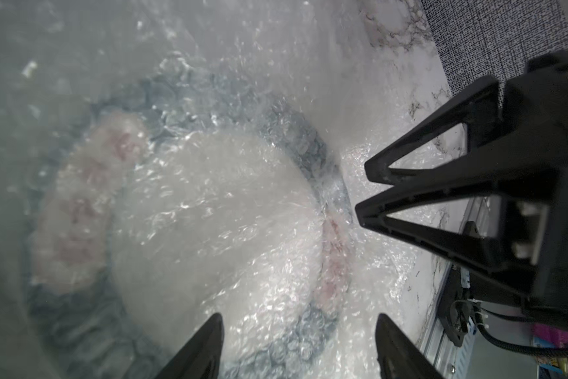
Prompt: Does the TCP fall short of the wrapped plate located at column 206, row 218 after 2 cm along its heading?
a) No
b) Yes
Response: b) Yes

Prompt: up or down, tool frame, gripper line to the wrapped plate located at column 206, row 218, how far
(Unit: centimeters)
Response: up by 1.8 cm

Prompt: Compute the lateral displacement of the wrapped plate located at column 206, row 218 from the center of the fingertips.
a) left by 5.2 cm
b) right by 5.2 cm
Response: a) left by 5.2 cm

